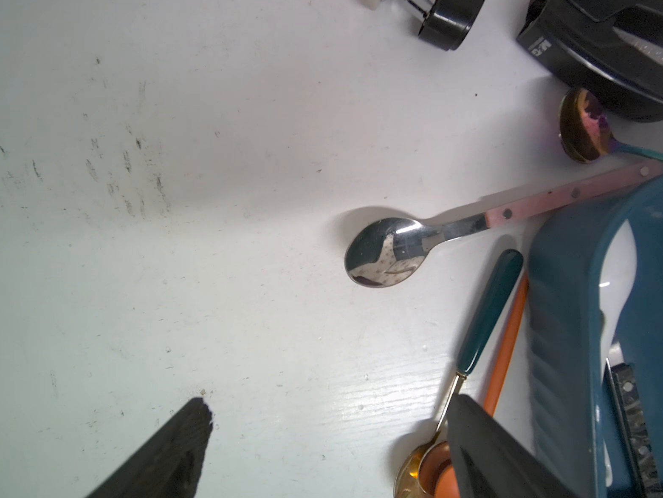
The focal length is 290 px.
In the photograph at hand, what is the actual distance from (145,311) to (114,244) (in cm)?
4.8

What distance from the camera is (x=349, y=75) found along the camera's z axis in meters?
0.186

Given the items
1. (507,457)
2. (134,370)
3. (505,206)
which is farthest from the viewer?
(134,370)

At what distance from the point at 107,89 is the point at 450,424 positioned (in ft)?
0.866

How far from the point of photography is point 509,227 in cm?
19.3

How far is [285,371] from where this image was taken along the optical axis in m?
0.204

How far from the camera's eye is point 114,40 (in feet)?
0.617

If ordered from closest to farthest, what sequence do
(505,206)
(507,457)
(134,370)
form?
(507,457)
(505,206)
(134,370)

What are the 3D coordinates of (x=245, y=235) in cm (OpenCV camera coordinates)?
(-5.9, -0.8, 19.6)

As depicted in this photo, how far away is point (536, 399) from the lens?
0.637ft

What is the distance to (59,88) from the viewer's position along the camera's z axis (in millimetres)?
191

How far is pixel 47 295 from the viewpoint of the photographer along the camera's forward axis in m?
0.202

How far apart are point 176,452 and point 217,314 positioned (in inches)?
5.13

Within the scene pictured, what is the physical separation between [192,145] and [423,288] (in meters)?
0.181

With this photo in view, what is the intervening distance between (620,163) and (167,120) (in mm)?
302

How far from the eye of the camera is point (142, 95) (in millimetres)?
190

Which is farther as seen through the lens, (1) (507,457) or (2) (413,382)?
(2) (413,382)

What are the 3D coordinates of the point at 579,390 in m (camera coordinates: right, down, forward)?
(0.129, 0.069, 0.148)

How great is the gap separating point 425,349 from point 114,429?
233 mm

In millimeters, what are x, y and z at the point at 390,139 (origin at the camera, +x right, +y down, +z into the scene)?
(39, -68, 189)

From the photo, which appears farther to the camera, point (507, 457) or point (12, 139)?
point (12, 139)

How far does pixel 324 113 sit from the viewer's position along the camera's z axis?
189 mm

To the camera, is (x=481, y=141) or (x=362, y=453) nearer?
(x=481, y=141)
